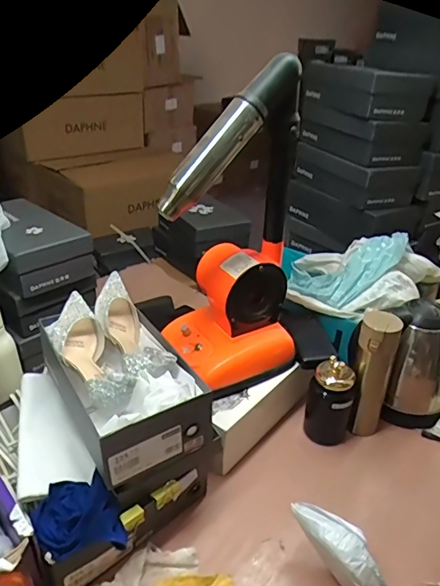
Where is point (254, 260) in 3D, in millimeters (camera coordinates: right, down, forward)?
(57, -53, 770)

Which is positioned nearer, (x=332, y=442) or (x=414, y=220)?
(x=332, y=442)

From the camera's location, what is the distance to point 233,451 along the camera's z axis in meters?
0.798

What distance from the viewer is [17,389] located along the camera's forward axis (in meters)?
0.807

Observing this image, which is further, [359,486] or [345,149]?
[345,149]

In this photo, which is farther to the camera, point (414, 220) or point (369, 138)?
point (414, 220)

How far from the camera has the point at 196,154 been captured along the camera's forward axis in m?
0.643

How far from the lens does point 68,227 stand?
3.207ft

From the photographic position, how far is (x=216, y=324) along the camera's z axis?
83.3 cm

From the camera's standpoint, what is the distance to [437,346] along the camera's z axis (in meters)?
0.867

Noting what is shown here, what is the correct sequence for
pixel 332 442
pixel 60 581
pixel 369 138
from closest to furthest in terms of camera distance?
pixel 60 581 → pixel 332 442 → pixel 369 138

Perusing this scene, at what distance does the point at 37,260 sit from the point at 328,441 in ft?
2.096

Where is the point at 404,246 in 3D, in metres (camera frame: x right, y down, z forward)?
(0.391, -0.099, 0.997)

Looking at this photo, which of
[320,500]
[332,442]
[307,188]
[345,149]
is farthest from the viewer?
[307,188]

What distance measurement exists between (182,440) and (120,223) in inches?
64.44

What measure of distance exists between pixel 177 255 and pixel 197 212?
0.471 ft

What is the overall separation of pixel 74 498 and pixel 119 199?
2017 mm

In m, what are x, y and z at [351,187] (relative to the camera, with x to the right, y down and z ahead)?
(0.306, -0.245, 1.092)

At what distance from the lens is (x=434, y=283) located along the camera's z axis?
1.064 m

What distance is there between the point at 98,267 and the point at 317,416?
127.5 centimetres

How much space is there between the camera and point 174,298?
4.138 ft

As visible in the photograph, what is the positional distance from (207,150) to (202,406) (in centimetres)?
34.6

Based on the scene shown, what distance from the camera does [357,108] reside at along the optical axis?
1.010 metres
